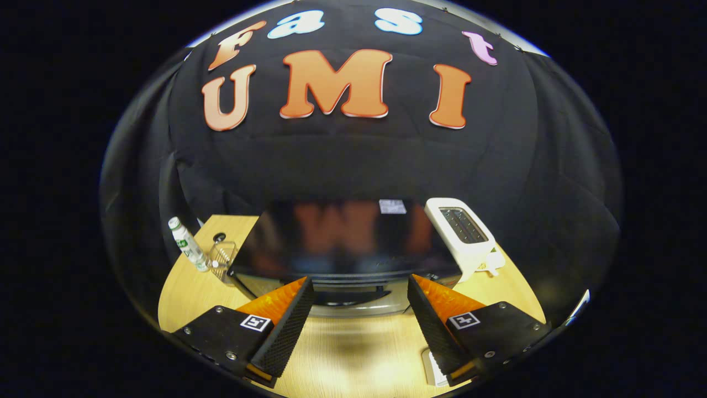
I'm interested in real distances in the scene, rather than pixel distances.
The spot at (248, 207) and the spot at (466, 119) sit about 0.976 metres from each other.
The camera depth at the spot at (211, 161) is 0.566 metres.
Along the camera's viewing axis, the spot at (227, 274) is 0.176 metres out.
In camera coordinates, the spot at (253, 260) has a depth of 0.194 metres.
